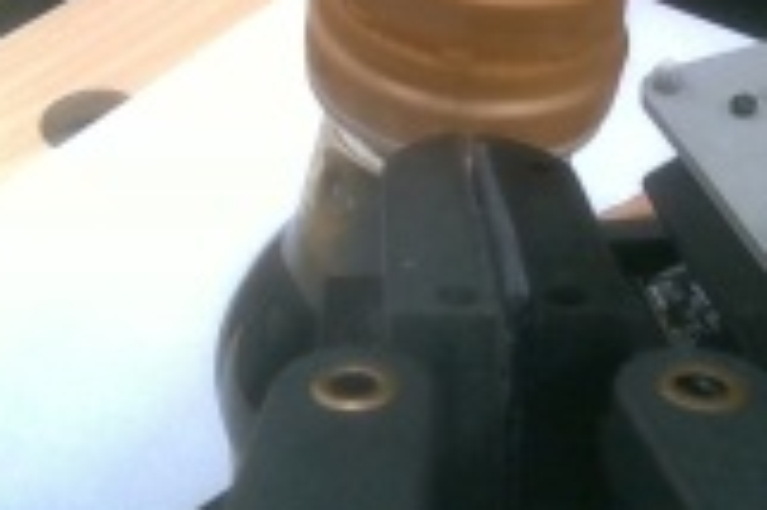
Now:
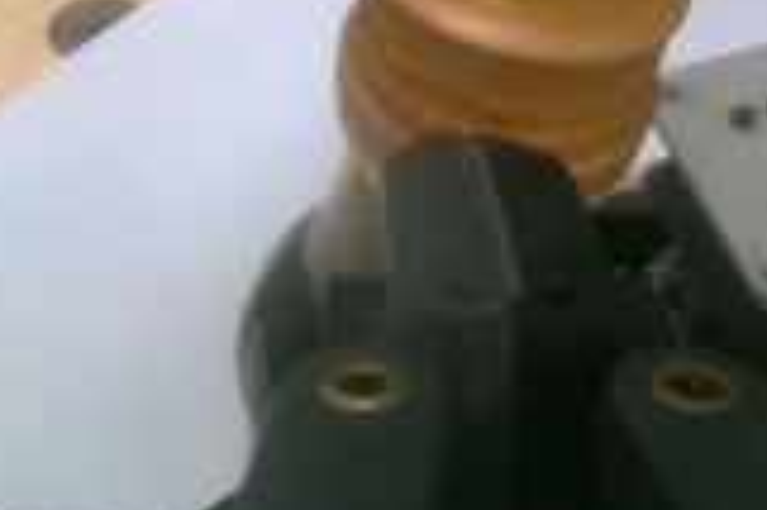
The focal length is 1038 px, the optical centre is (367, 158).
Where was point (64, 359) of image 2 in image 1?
[49, 442]
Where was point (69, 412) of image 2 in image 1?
[53, 495]
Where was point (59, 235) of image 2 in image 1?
[47, 317]
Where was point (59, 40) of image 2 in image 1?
[50, 134]
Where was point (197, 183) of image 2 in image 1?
[188, 264]
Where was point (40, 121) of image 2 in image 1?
[30, 206]
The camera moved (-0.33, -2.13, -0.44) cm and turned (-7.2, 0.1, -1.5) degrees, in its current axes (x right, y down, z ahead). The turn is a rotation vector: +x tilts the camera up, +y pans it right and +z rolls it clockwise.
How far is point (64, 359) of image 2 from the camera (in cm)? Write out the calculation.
Same point in image 1: (49, 442)
Lens distortion: small
With the camera's turn undone = (49, 442) rotated by (7.2, -0.1, 1.5) degrees = (50, 298)
Disparity in y = 298 - 359 = -61 px
Pixels from centre = 298 - 158 = 140 px
Depth = (focal length * move down - pixels from centre * move ahead) / disparity = (1038 * (-2.13) - 140 * (-0.44)) / (-61) = (-2210.94 - (-61.6)) / (-61) = -2149.34 / (-61) = 35.2 cm
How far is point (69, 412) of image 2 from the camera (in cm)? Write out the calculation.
Same point in image 1: (53, 495)
Lens distortion: small
With the camera's turn undone = (53, 495) rotated by (7.2, -0.1, 1.5) degrees = (54, 348)
Disparity in y = 348 - 412 = -64 px
Pixels from centre = 348 - 158 = 190 px
Depth = (focal length * move down - pixels from centre * move ahead) / disparity = (1038 * (-2.13) - 190 * (-0.44)) / (-64) = (-2210.94 - (-83.6)) / (-64) = -2127.34 / (-64) = 33.2 cm
